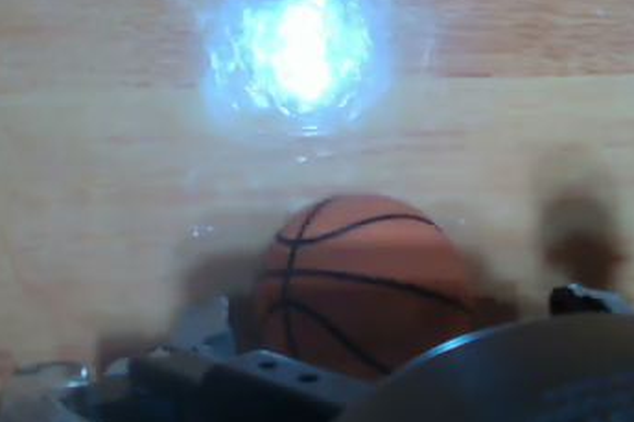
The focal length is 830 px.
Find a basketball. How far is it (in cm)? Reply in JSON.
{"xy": [365, 292], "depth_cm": 21.3}
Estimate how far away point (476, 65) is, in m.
0.272
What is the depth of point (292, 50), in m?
0.274
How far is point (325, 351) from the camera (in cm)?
21.3
